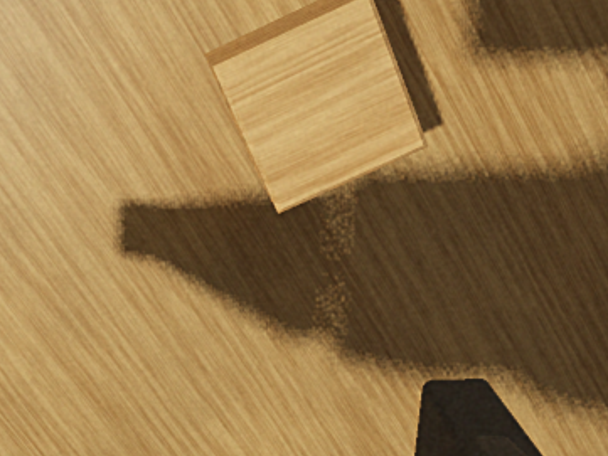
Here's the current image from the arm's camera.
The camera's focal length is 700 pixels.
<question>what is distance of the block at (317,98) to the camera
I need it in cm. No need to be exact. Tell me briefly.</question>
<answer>In this image, the depth of the block at (317,98) is roughly 15 centimeters.</answer>
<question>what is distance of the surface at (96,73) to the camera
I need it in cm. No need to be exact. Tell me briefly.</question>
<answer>In this image, the depth of the surface at (96,73) is roughly 18 centimeters.</answer>
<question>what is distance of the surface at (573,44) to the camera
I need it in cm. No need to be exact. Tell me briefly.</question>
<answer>In this image, the depth of the surface at (573,44) is roughly 20 centimeters.</answer>
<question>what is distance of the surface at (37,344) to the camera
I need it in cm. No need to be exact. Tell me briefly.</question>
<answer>In this image, the depth of the surface at (37,344) is roughly 20 centimeters.</answer>
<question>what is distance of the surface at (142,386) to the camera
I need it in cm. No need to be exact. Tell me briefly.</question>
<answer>In this image, the depth of the surface at (142,386) is roughly 21 centimeters.</answer>
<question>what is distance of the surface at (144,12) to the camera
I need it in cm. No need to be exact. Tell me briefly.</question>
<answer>In this image, the depth of the surface at (144,12) is roughly 17 centimeters.</answer>
